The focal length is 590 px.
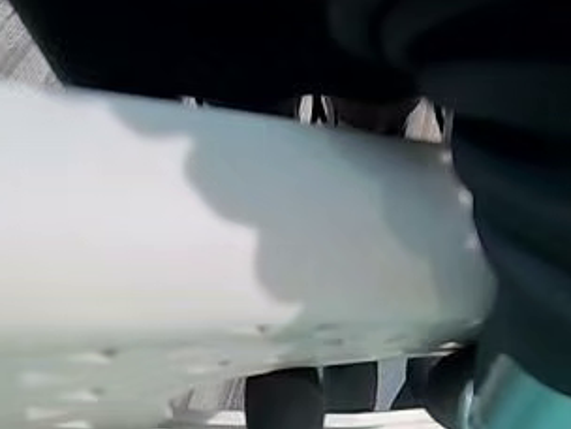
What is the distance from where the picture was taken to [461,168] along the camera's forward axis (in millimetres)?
69

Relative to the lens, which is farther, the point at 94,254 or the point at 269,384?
the point at 269,384

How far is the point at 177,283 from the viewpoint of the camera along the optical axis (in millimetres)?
62

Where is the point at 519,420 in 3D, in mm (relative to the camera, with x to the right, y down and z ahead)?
(37, 32, 86)

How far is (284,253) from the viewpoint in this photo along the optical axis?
0.218 ft

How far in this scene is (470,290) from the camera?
77mm

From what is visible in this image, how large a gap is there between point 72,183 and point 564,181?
4.6 centimetres

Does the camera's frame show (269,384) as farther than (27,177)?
Yes

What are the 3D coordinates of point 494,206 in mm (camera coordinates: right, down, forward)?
(23, -1, 66)

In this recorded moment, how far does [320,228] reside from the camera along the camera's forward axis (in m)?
0.068

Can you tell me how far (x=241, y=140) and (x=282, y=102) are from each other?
0.057 feet

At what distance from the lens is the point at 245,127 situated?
2.59 inches

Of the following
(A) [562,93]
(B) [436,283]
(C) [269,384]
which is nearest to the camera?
(A) [562,93]

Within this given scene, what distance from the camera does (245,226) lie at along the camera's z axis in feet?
0.211

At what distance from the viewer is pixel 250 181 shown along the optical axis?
0.213 feet

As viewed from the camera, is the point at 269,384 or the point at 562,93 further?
the point at 269,384

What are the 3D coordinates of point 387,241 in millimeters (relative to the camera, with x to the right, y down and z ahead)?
(12, 3, 71)

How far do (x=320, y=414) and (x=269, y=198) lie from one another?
0.184 ft

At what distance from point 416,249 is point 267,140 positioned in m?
0.022

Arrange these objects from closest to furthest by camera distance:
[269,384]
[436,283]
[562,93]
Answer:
[562,93] < [436,283] < [269,384]

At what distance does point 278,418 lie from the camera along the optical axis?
4.04 inches
